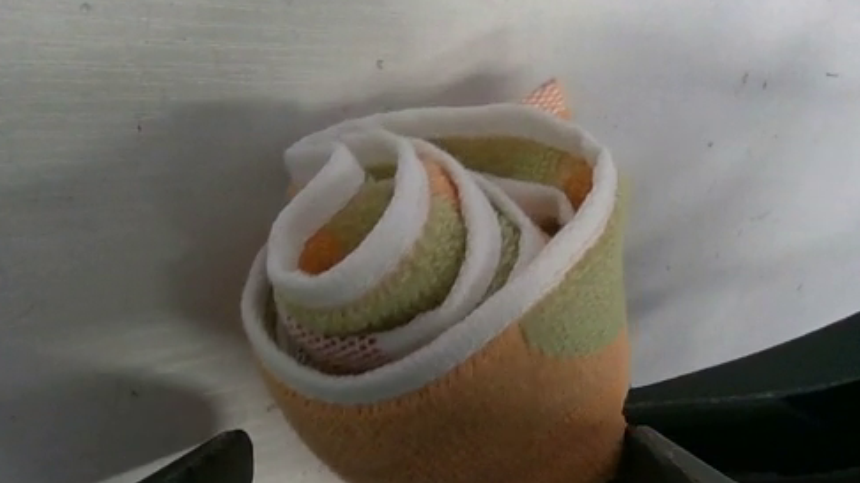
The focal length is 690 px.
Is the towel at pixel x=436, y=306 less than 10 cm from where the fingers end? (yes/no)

Yes.

